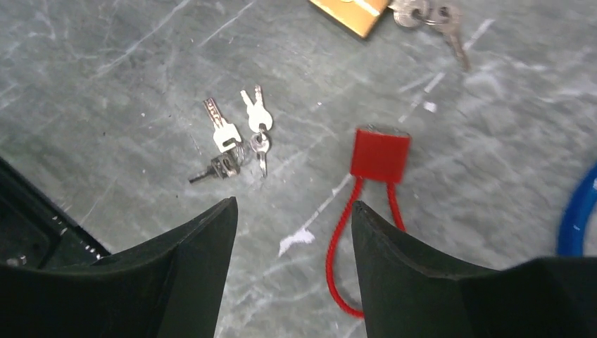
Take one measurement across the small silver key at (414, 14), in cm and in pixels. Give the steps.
True span ≈ 2.2 cm
Edge pixels: (393, 14), (429, 14)
Span in pixels = 429 - 393 = 36 px
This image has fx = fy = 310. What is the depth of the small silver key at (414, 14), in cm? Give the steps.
Depth = focal length × true span / span in pixels = 310 × 2.2 / 36 = 18.9 cm
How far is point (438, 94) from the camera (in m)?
0.197
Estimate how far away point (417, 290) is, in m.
0.060
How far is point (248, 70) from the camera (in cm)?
21.4
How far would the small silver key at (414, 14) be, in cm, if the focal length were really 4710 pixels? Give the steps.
Depth = focal length × true span / span in pixels = 4710 × 2.2 / 36 = 287.8 cm
